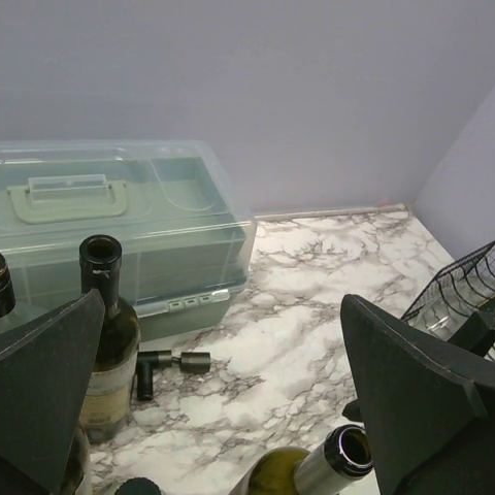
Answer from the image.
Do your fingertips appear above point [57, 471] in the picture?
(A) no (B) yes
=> B
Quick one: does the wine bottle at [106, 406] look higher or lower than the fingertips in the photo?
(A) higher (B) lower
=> B
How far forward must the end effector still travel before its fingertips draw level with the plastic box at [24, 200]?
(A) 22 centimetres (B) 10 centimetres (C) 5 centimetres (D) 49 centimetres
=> A
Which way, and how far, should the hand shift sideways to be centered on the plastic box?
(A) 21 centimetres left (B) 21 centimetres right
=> A
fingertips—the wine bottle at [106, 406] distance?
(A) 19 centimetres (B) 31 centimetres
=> B
